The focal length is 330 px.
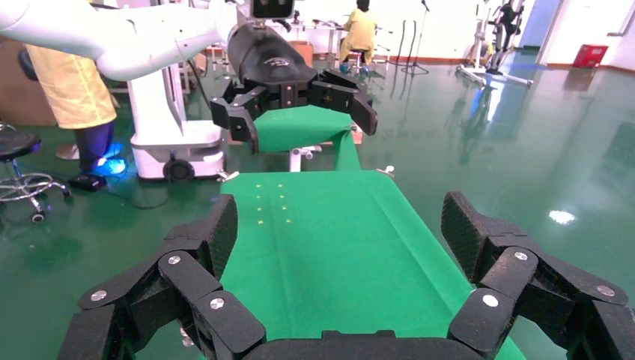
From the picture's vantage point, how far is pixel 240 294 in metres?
0.71

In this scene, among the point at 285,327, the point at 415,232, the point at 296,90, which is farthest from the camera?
the point at 415,232

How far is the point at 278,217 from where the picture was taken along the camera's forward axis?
95.4cm

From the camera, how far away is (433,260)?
0.81 metres

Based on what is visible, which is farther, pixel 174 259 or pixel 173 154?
pixel 173 154

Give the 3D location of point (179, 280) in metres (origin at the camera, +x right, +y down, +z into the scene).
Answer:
(-0.039, 0.027, 0.091)

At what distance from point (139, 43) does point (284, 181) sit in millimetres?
664

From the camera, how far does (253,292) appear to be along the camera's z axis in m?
0.72

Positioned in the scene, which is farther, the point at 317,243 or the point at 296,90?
the point at 317,243

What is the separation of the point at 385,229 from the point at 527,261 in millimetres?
826

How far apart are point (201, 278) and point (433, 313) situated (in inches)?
27.20

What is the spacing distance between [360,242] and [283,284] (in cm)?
23.8

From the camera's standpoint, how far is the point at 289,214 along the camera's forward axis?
37.94 inches

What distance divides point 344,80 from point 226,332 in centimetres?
29.5

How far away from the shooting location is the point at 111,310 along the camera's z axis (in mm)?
80

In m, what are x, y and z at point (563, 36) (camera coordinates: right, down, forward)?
(3.770, -2.276, 4.999)

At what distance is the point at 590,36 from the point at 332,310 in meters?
6.49

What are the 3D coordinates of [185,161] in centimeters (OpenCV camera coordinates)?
(-88.6, -14.5, 215.0)

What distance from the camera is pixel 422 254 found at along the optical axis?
2.723ft

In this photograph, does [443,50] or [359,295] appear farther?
[443,50]

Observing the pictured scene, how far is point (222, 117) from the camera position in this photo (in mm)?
280

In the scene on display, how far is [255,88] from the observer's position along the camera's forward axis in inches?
12.26

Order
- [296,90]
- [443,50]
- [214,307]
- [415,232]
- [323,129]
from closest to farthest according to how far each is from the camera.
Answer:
[214,307]
[296,90]
[415,232]
[323,129]
[443,50]
